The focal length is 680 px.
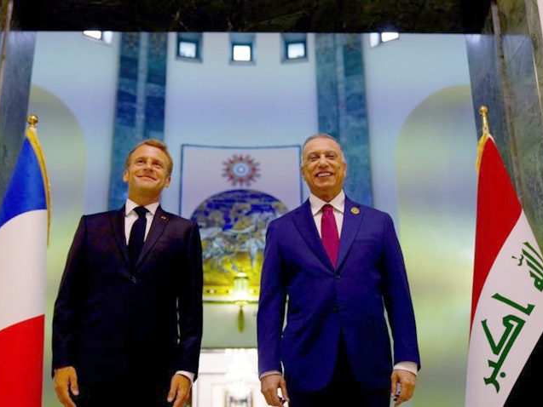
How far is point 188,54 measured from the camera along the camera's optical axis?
465 inches

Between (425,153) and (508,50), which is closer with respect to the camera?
(508,50)

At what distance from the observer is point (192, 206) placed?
413 inches

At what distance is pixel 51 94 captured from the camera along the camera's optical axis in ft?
33.2

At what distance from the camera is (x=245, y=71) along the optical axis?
37.8ft

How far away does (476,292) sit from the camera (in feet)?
10.8

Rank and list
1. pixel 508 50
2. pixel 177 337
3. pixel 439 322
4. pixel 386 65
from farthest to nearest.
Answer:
pixel 386 65 > pixel 439 322 > pixel 508 50 > pixel 177 337

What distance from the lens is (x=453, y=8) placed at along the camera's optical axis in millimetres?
4436

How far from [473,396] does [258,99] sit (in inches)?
340

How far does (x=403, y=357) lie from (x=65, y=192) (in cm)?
792

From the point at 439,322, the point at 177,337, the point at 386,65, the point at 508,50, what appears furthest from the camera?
the point at 386,65

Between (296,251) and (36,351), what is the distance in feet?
4.20

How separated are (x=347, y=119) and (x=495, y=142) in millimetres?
6725

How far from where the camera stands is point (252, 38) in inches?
466

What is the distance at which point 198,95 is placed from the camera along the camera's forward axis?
11269 millimetres

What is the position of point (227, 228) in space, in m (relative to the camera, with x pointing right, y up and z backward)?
(-0.69, -0.39, -10.58)

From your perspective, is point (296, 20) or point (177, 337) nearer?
point (177, 337)

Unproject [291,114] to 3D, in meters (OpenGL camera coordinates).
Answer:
(0.33, 1.46, -11.20)

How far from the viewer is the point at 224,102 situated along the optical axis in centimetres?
1118

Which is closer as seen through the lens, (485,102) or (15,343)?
(15,343)

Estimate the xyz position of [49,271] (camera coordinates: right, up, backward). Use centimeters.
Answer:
(-304, -93, -929)

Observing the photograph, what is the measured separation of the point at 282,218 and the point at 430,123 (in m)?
7.73

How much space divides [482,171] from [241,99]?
798cm
